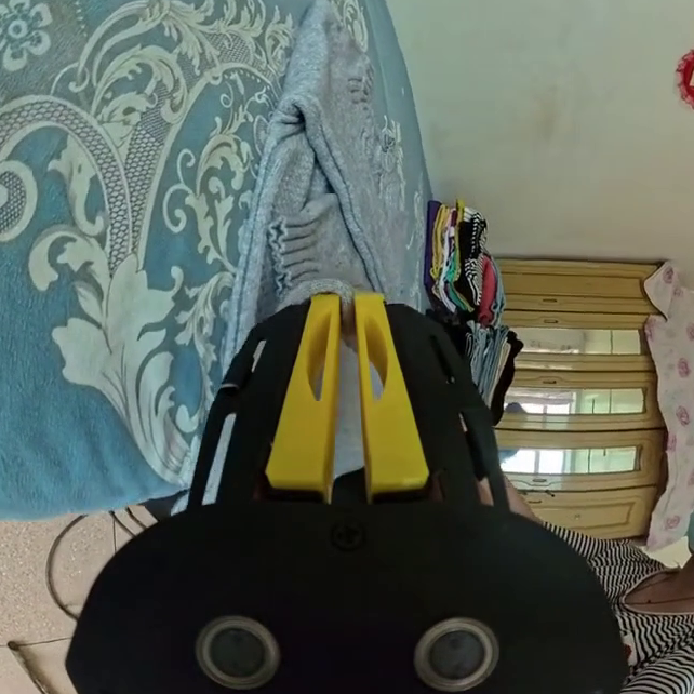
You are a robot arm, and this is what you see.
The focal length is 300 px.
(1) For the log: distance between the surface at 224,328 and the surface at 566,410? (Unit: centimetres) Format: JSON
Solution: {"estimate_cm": 207.1}
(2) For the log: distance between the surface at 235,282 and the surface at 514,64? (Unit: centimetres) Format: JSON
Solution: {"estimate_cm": 105.7}
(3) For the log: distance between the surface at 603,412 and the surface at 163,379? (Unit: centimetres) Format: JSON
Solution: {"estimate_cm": 223.3}
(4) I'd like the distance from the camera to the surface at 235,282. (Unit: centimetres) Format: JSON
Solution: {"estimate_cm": 19.7}
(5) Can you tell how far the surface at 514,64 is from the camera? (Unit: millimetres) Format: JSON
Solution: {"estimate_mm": 568}
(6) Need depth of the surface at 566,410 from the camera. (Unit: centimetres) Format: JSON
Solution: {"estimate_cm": 160.1}
